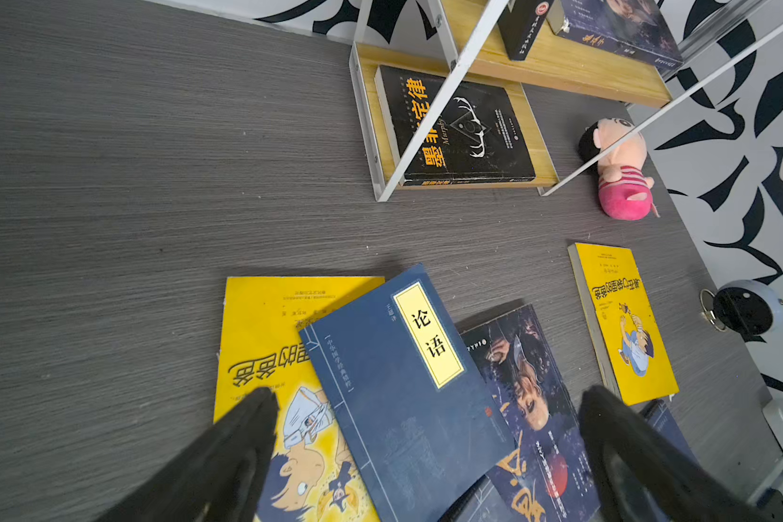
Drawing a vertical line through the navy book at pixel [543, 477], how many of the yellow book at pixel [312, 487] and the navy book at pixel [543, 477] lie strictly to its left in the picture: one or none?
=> One.
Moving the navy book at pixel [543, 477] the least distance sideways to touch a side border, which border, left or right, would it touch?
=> Right.
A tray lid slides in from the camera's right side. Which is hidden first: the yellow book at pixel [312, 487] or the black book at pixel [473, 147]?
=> The black book.
